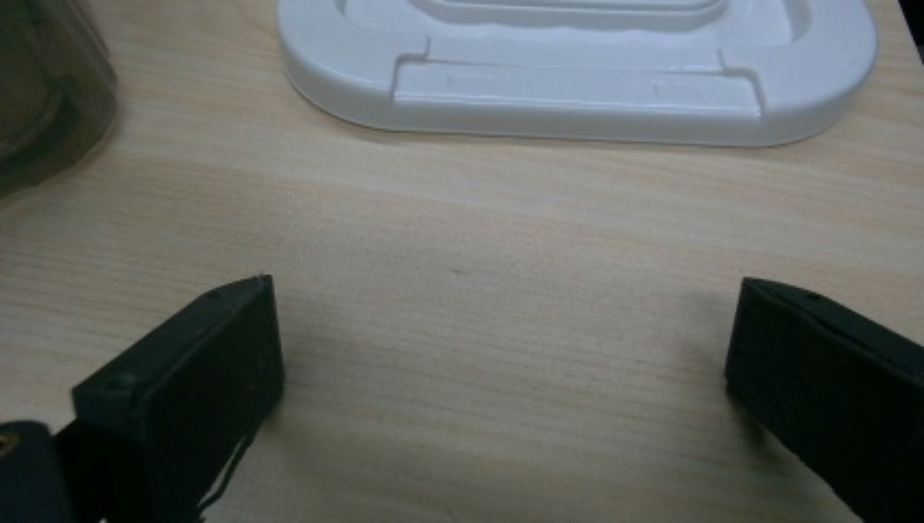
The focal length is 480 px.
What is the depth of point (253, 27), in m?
0.15
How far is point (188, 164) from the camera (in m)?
0.12
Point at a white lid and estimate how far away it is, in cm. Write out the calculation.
Position in the image: (578, 66)
Opposite edges: (288, 73), (868, 73)
Size in the image = 868 - 288 = 580 px
Physical size ≈ 15.2 cm
Depth = focal length * physical size / size in the image = 480 * 15.2 / 580 = 12.6 cm
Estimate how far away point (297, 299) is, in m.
0.11
